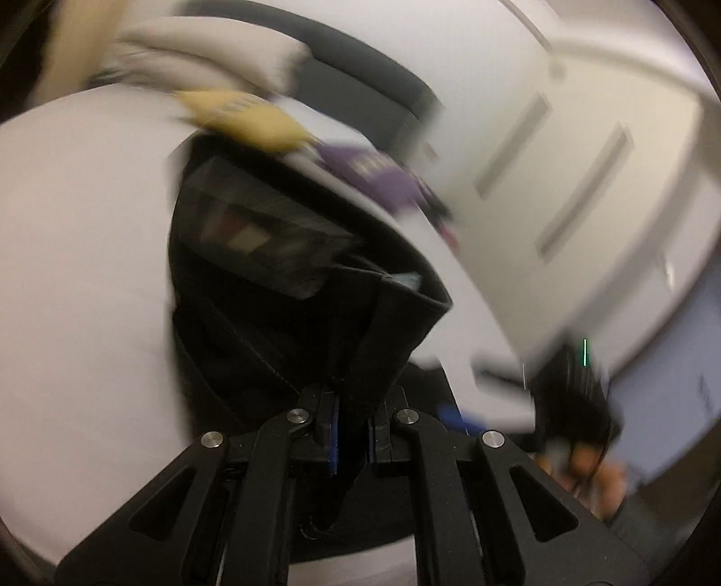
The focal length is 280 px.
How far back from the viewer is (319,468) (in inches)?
2.71

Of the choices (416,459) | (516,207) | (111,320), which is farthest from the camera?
(516,207)

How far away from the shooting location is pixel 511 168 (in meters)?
1.640

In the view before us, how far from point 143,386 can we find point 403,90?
1.951 metres

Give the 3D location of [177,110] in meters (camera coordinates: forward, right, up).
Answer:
(0.699, -0.633, 0.675)

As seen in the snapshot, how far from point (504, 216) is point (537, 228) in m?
0.293

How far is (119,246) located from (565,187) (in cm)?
195.7

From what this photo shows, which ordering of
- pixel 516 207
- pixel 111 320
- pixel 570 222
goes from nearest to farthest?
pixel 111 320
pixel 570 222
pixel 516 207

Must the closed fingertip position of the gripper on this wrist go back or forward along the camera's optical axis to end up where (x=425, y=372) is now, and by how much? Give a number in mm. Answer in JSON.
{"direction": "forward", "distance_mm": 271}

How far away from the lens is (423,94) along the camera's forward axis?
1.460 meters

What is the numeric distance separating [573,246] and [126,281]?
175.4 cm

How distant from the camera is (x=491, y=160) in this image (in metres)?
1.819

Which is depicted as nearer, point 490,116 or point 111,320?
point 111,320

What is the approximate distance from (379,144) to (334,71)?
1.927 feet

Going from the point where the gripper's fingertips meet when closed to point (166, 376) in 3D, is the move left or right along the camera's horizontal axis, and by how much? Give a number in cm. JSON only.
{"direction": "left", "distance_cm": 16.6}

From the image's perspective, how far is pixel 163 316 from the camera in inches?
9.49

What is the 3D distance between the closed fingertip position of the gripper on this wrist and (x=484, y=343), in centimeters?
55.8

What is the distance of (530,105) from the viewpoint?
4.941 feet

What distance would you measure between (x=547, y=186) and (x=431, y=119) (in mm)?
964

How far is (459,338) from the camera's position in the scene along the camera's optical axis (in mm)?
538

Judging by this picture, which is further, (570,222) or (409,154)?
(409,154)

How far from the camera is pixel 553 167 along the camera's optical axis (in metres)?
1.323

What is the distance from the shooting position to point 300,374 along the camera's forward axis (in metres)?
0.121

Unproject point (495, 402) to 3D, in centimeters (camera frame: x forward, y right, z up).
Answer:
(44.2, 26.6, -19.8)

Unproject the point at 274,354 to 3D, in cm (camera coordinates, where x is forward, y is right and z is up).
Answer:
(12.4, -3.6, -2.7)

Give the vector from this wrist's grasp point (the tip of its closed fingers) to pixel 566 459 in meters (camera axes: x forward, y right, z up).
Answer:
(0.061, 0.227, -0.138)

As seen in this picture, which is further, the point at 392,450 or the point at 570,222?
the point at 570,222
